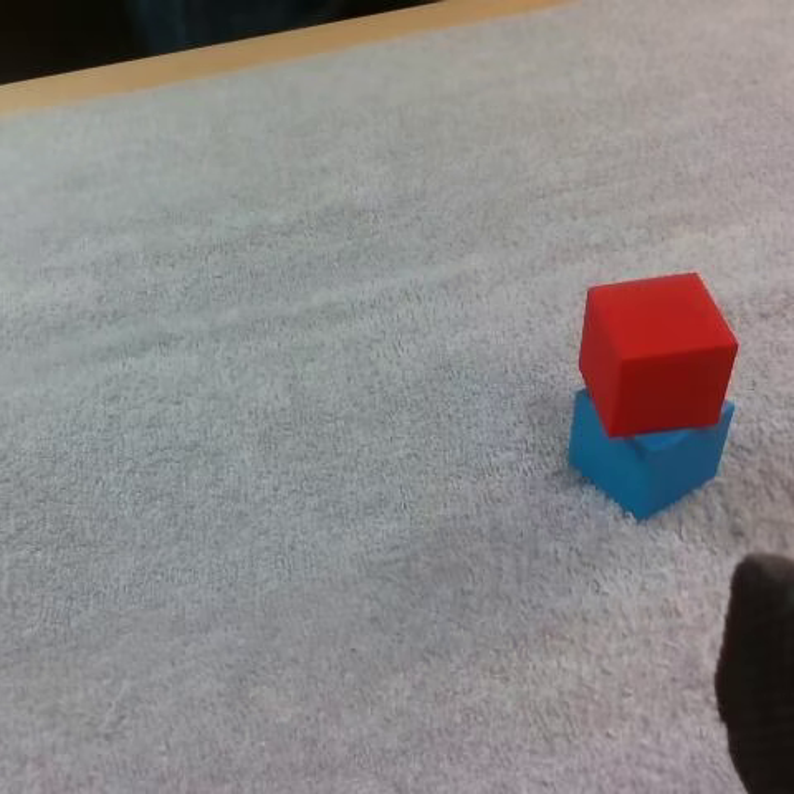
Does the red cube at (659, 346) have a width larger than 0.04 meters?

Yep

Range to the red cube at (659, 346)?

0.328 meters

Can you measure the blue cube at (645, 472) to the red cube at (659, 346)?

0.047 meters

